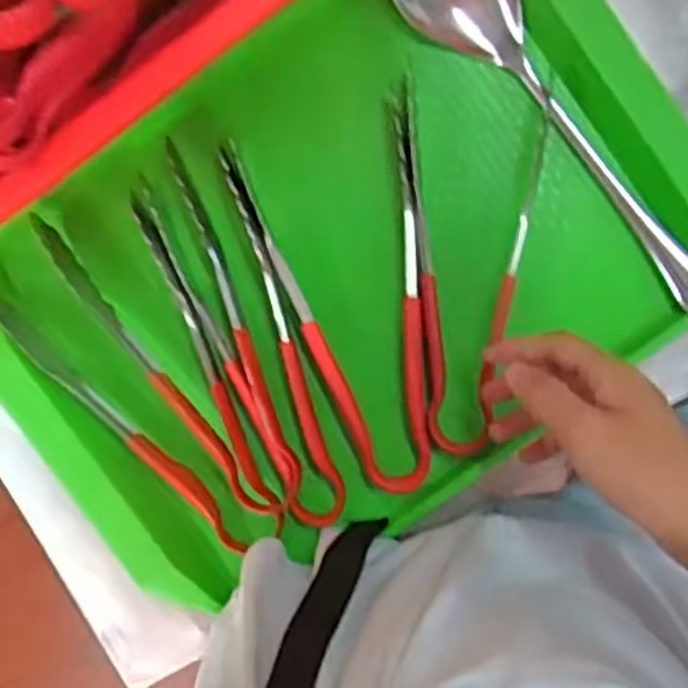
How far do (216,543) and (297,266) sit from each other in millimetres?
181

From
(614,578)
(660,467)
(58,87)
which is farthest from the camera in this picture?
(614,578)

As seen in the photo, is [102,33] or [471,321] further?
[471,321]

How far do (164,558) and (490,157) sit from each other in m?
0.32

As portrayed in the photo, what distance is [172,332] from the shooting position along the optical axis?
544 millimetres

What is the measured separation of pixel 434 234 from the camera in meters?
0.55

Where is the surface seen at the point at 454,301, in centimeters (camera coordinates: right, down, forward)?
(7.2, -2.7, 55.1)

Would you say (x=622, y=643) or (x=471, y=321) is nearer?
(x=622, y=643)

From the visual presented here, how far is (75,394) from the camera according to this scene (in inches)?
20.60

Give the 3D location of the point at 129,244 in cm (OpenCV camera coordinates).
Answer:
(-13.4, -6.2, 54.0)

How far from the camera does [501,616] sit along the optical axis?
385 mm

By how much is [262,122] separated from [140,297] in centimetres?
13.3

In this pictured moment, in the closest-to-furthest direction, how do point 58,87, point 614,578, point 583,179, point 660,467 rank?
point 660,467
point 58,87
point 614,578
point 583,179

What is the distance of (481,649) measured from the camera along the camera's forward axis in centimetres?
36.4

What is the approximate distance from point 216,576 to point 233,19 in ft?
1.05

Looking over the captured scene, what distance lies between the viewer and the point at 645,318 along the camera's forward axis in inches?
20.46

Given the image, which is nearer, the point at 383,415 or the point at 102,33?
the point at 102,33

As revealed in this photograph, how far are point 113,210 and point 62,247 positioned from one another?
3.9cm

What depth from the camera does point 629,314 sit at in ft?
1.71

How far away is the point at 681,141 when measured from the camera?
0.49 metres

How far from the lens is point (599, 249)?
1.709ft

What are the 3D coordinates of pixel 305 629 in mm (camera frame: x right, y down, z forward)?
(-19, 139, 404)

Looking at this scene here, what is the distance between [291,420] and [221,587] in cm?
11.4
